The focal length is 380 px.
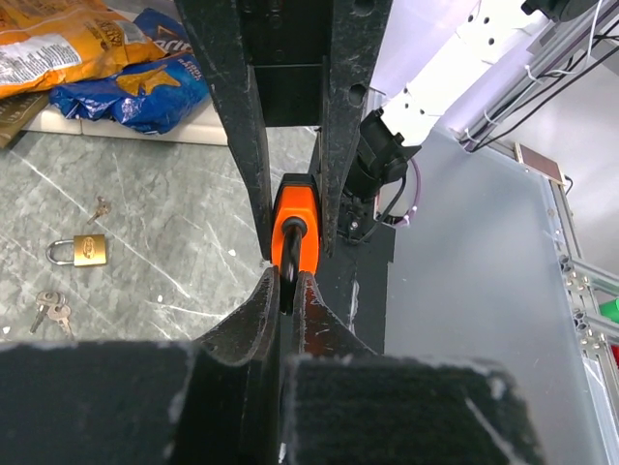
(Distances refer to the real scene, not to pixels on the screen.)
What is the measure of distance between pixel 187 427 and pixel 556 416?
69.5 centimetres

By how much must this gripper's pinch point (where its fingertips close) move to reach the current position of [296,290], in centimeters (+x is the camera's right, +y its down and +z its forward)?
(0.2, 0.0, -3.0)

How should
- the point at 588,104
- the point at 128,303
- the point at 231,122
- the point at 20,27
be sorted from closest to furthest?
the point at 231,122
the point at 128,303
the point at 20,27
the point at 588,104

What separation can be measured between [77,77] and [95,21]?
3.48 inches

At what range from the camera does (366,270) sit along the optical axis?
1.820 ft

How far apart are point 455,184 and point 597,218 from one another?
27.14 inches

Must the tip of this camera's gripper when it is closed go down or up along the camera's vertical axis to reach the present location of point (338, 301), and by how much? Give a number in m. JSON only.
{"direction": "down", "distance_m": 0.073}

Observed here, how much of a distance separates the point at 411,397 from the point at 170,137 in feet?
1.842

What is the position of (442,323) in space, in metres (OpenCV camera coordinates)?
(0.200, 0.131, 0.563)

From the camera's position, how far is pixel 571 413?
1.882 feet

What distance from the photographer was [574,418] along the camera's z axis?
571mm

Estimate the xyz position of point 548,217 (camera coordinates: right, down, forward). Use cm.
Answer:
(52.8, -3.8, 82.3)

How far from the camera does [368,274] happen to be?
0.552m

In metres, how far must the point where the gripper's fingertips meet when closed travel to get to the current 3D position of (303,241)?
0.018

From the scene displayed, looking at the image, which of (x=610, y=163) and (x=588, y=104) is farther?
(x=610, y=163)

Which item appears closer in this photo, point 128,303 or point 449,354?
point 128,303

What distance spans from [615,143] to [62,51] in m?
1.148

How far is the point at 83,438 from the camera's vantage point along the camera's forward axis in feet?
0.097

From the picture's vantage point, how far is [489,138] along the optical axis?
32.03 inches

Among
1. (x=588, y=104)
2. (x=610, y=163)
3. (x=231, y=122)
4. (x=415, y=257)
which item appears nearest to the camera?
(x=231, y=122)

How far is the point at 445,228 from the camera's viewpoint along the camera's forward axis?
671 mm

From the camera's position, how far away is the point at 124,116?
17.32 inches

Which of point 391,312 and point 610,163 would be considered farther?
point 610,163

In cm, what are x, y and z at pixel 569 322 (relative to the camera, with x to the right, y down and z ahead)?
(47.2, 15.8, 67.8)

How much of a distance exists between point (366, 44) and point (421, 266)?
0.504 m

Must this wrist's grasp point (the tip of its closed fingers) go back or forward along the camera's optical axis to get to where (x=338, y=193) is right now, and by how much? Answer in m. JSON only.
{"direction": "forward", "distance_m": 0.024}

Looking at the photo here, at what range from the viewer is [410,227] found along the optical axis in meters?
0.636
